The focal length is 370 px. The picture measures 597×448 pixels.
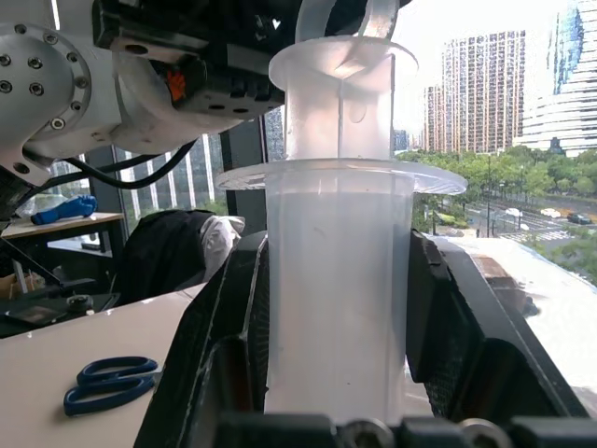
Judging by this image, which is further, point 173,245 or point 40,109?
point 173,245

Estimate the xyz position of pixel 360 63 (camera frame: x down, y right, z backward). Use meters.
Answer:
(-0.036, 0.015, -0.081)

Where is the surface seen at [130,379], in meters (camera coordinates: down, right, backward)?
(0.142, -0.149, -0.332)

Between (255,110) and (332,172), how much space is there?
0.080 meters

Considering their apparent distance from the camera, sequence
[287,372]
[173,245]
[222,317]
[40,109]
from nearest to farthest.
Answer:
[222,317] < [287,372] < [40,109] < [173,245]

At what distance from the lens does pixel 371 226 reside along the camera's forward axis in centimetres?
8.1

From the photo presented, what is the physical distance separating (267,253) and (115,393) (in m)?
0.321

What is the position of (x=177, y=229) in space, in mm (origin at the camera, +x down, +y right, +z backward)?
(12, -285, -906)

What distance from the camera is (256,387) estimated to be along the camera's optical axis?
2.58 inches

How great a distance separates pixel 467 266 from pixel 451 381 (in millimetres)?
23

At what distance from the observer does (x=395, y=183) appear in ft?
0.266

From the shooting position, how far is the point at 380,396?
0.087 meters

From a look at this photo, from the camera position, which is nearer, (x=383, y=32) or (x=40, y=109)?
(x=383, y=32)

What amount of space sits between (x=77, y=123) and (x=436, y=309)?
0.185 m

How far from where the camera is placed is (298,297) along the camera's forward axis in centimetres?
8.5

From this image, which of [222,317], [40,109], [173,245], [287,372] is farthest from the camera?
[173,245]

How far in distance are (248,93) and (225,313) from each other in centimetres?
9.2

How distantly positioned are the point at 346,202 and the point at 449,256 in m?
0.025

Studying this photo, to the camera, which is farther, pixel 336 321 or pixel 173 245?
pixel 173 245

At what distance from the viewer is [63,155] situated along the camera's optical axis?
0.644 feet

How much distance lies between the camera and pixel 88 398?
1.063ft

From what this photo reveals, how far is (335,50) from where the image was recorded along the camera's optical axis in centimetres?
8.1

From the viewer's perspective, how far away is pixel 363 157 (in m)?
0.084
